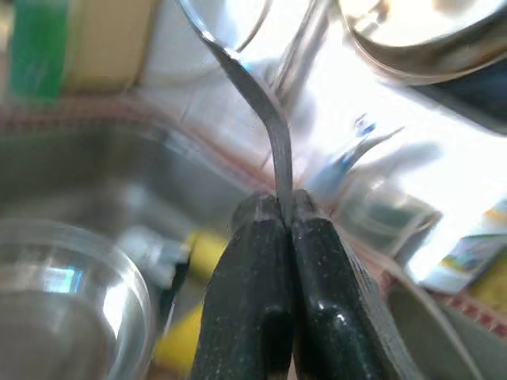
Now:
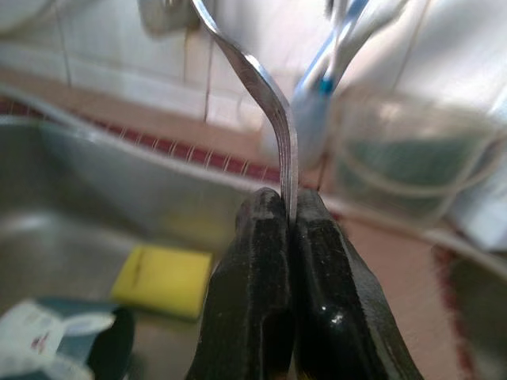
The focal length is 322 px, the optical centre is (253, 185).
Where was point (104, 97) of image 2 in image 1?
[202, 136]
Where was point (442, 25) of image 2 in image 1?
[415, 153]
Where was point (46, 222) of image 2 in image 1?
[141, 200]
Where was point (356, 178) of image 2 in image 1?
[348, 219]
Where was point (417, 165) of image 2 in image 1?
[383, 218]
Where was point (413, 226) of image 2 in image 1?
[376, 257]
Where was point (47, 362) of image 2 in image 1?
[150, 267]
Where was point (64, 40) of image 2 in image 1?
[191, 97]
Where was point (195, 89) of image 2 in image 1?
[262, 148]
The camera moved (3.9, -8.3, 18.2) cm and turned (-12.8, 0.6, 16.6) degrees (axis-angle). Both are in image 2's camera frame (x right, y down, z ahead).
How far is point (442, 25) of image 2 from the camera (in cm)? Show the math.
Match in image 1: (415, 153)
Lens distortion: small
Corrected for the turn = (415, 153) rotated by (12.8, -0.6, -16.6) degrees = (394, 30)
Shift in x = 394 − 442 = -48 px
Pixels from centre = 394 − 253 = 141 px
Depth = (focal length × move right − pixels from centre × move ahead) ÷ shift = (322 × 3.9 − 141 × 18.2) ÷ (-48) = (1255.8 − 2566.2) ÷ (-48) = -1310.4 ÷ (-48) = 27.3 cm
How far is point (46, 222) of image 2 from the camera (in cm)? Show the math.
Match in image 1: (141, 200)
Lens distortion: small
Corrected for the turn = (141, 200) rotated by (12.8, -0.6, -16.6) degrees = (135, 161)
Shift in x = 135 − 46 = 89 px
Pixels from centre = 135 − 253 = -118 px
Depth = (focal length × move right − pixels from centre × move ahead) ÷ shift = (322 × 3.9 − (-118) × 18.2) ÷ 89 = (1255.8 − (-2147.6)) ÷ 89 = 3403.4 ÷ 89 = 38.2 cm
